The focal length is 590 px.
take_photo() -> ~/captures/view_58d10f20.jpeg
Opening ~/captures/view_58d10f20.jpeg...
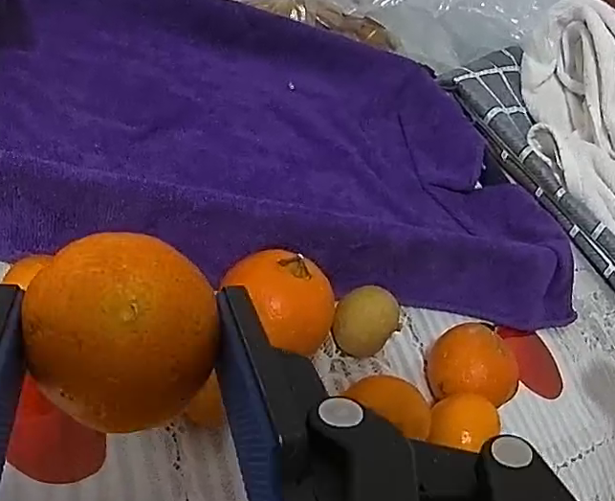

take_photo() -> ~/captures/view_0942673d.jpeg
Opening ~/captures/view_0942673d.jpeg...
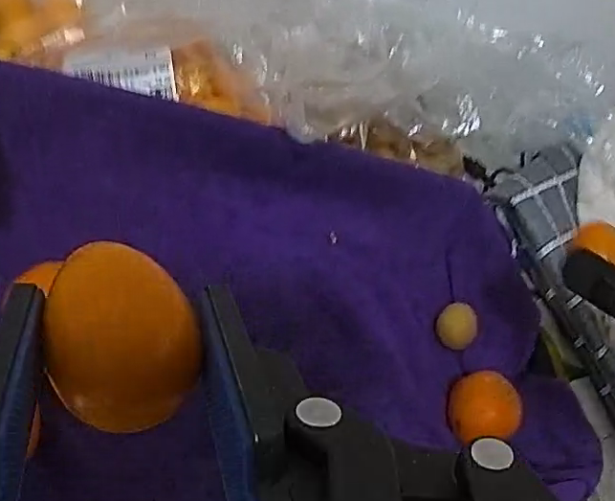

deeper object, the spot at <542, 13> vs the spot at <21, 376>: The spot at <542, 13>.
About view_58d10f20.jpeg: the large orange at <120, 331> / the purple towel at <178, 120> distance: 21.2 cm.
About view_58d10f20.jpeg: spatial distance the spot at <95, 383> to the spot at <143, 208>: 10.7 cm.
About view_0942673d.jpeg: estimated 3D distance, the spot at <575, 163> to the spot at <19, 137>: 44.1 cm.
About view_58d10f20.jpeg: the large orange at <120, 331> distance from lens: 9.6 cm.
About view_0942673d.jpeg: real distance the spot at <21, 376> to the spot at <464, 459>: 6.7 cm.
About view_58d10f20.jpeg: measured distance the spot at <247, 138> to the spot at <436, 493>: 25.5 cm.
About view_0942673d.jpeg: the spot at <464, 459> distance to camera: 8.0 cm.
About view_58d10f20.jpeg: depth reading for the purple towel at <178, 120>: 28.9 cm.
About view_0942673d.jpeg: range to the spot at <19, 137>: 23.4 cm.
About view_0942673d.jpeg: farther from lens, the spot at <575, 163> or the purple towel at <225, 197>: The spot at <575, 163>.
